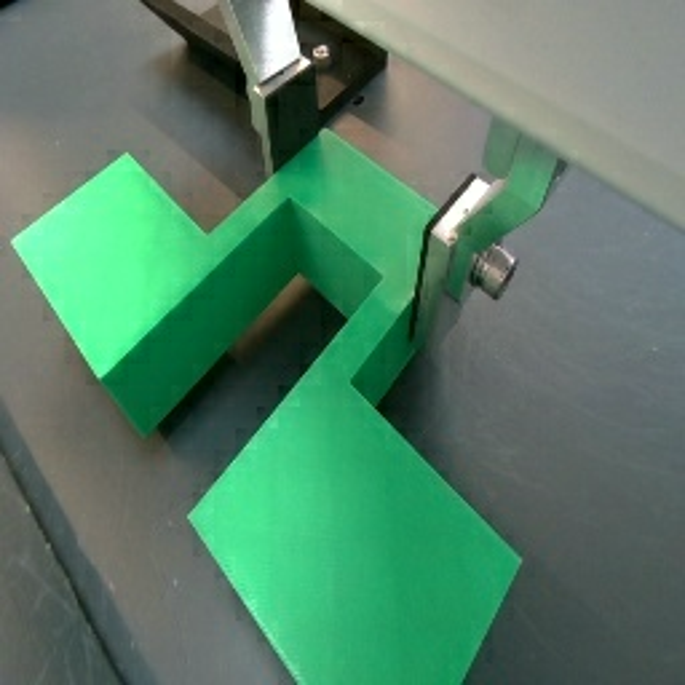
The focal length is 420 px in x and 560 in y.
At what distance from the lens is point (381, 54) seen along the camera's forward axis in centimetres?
23.7

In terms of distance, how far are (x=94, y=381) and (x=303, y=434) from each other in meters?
0.10

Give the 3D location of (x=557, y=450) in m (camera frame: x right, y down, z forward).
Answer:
(0.074, 0.027, 0.137)

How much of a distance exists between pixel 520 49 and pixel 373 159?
15.1 centimetres

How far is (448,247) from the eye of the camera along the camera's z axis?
0.367 ft

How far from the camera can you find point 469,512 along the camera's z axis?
10.3 cm

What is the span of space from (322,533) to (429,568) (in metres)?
0.03

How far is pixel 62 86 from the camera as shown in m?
0.26

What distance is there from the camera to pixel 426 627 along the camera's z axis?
0.09 meters

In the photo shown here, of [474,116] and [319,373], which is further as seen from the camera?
[474,116]

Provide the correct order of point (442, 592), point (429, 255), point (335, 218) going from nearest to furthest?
point (442, 592), point (429, 255), point (335, 218)

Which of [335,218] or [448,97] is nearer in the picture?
[335,218]

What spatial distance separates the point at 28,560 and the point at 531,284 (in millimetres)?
186

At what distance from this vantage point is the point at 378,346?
0.415 feet

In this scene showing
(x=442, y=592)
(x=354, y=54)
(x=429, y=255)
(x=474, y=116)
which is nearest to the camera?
(x=442, y=592)

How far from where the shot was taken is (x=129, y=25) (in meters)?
0.29

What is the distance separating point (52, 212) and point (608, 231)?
0.740ft

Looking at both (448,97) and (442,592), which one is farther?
(448,97)

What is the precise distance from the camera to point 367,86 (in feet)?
0.78

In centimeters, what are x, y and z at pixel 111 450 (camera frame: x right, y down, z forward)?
(-8.0, 2.9, 14.7)

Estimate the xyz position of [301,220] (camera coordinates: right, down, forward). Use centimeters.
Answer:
(-1.3, -3.4, 15.7)

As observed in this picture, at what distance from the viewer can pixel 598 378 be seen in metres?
0.15

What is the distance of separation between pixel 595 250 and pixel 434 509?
125 mm
